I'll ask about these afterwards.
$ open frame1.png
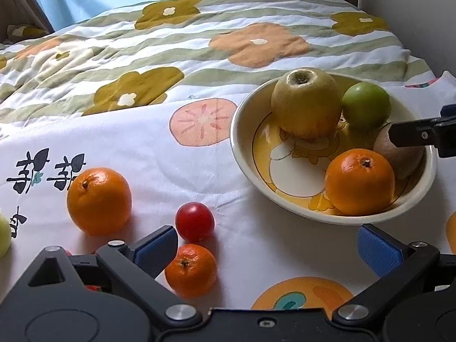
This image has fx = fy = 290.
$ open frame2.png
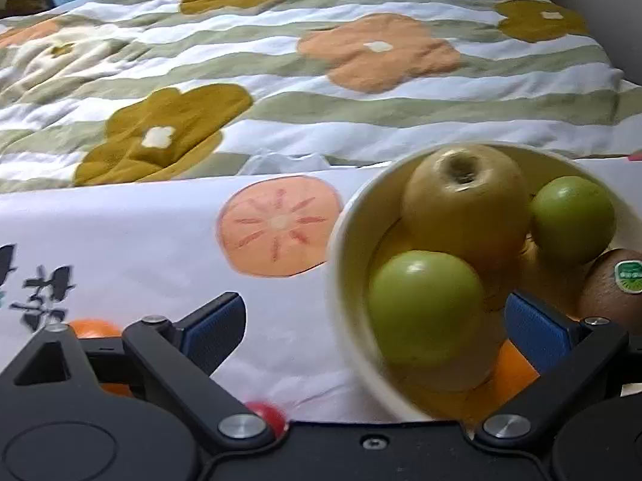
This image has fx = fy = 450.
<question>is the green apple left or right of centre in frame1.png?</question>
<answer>right</answer>
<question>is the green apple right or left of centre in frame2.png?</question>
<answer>right</answer>
